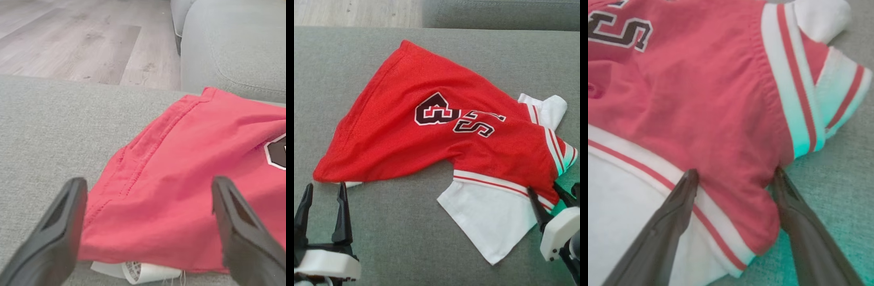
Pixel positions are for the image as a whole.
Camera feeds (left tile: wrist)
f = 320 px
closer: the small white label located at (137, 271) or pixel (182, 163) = The small white label located at (137, 271).
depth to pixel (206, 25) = 39.6 inches.
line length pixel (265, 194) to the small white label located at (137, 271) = 4.1 inches.
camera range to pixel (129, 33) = 83.9 inches.
